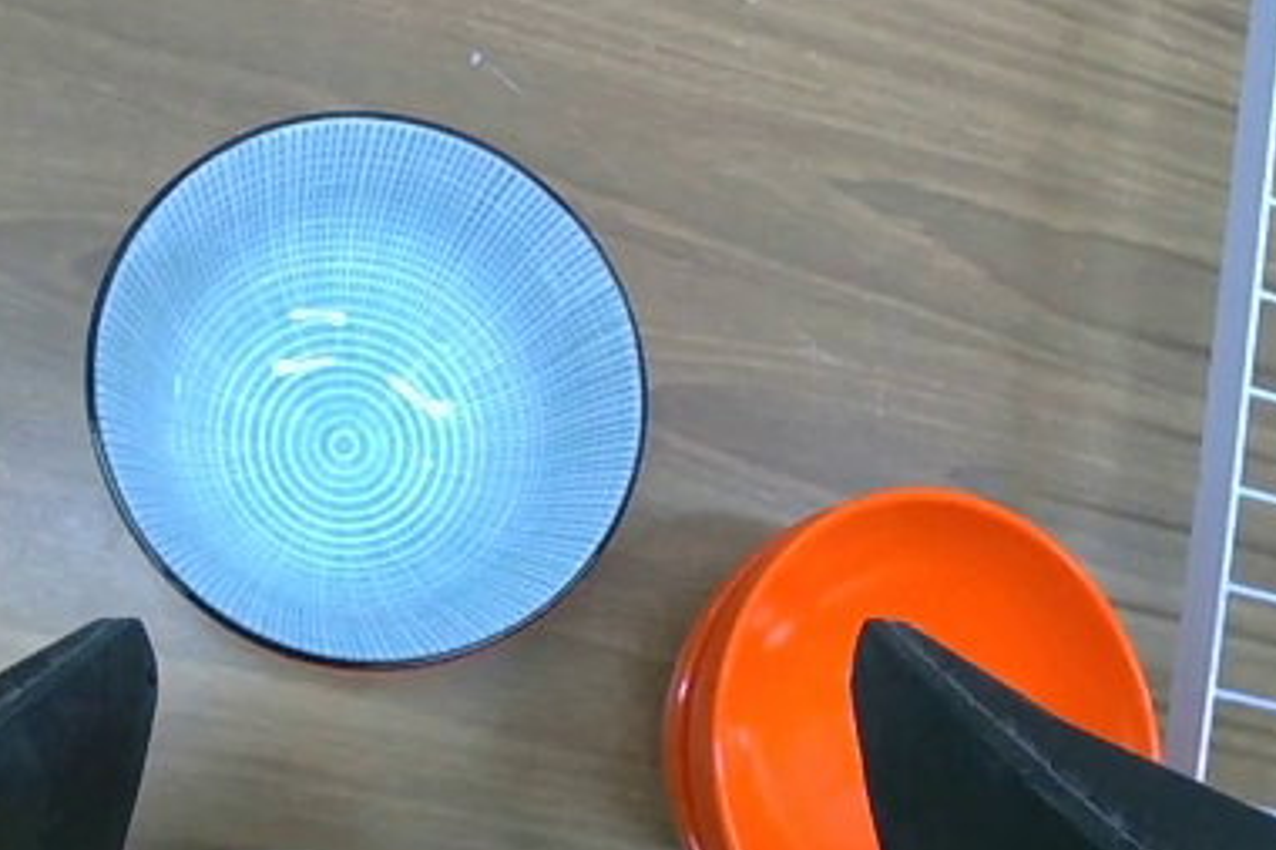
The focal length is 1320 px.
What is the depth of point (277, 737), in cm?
32.0
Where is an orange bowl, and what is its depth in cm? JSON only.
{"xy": [938, 559], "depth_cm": 29.6}
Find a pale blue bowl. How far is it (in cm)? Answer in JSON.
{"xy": [364, 364], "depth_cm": 29.7}
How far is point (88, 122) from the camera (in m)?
0.329
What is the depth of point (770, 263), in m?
0.363
